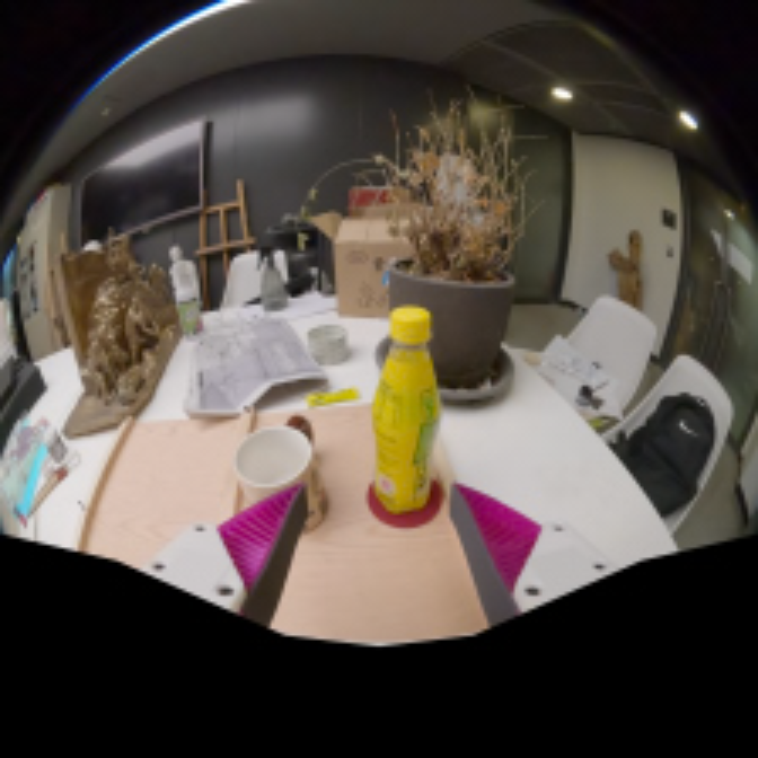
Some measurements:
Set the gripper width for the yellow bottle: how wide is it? 5.4 cm
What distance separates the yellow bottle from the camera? 23.2 cm
